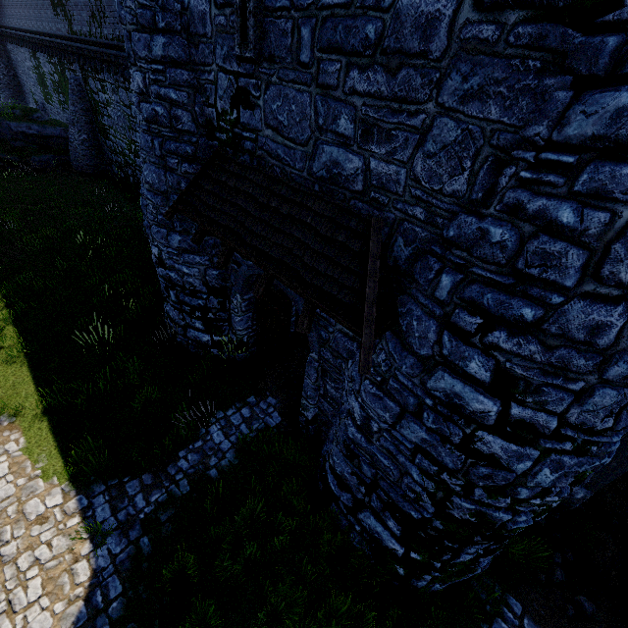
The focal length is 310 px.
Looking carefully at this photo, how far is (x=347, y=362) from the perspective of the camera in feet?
21.6

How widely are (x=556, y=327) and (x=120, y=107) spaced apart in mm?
22921

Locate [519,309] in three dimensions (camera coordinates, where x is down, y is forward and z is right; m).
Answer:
(-0.05, 3.40, 2.22)

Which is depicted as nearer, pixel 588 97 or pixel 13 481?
pixel 588 97

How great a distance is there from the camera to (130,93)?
52.9 ft

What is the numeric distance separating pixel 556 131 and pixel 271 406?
8.48m

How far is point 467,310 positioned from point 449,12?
10.3ft

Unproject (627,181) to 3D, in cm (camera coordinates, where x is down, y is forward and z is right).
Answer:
(-112, 265, 264)

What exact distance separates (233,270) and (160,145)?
338 centimetres

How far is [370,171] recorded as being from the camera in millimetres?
4516

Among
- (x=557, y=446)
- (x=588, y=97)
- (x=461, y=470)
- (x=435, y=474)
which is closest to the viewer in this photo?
(x=588, y=97)

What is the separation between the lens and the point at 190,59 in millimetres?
6465

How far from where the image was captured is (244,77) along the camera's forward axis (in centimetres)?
558

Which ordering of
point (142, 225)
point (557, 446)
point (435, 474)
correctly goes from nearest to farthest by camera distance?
point (557, 446)
point (435, 474)
point (142, 225)

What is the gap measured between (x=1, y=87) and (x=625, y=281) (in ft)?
178

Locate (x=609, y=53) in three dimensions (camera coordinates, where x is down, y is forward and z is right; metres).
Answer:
(-2.09, 2.52, 2.37)

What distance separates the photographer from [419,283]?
14.5 feet

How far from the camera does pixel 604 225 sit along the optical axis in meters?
2.82

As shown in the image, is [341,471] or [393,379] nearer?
[393,379]

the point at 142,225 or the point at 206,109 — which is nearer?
the point at 206,109

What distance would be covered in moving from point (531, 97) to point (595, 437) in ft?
12.6

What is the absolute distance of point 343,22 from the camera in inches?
157

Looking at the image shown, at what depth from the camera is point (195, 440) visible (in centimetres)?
834
